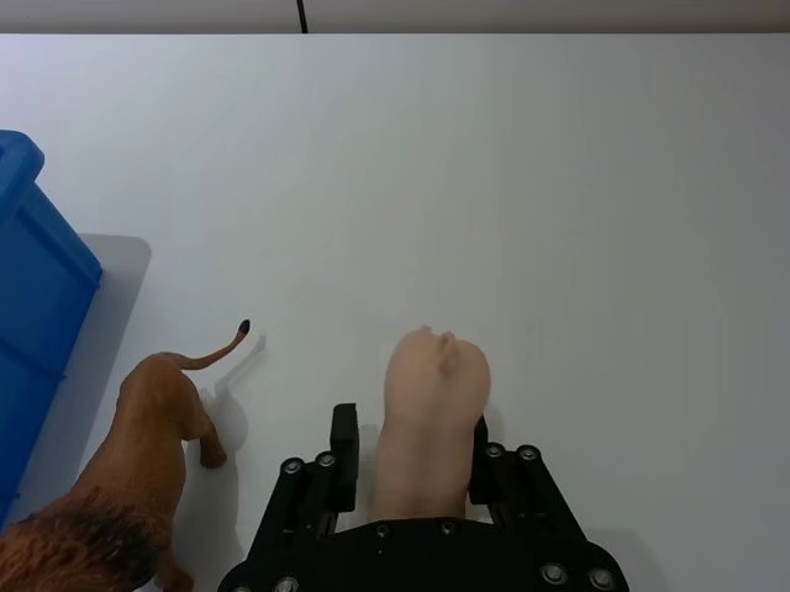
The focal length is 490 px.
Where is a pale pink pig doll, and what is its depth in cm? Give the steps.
Location: (437, 382)
Opposite edges: (384, 421), (473, 432)
Size in the image = sqrt((473 - 384)^2 + (432 - 421)^2) = 90 px
Physical size ≈ 2.7 cm
Distance = focal length * physical size / size in the image = 490 * 2.7 / 90 = 14.7 cm
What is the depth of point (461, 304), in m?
0.222
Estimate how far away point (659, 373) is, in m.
0.200
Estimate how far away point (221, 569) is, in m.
0.166
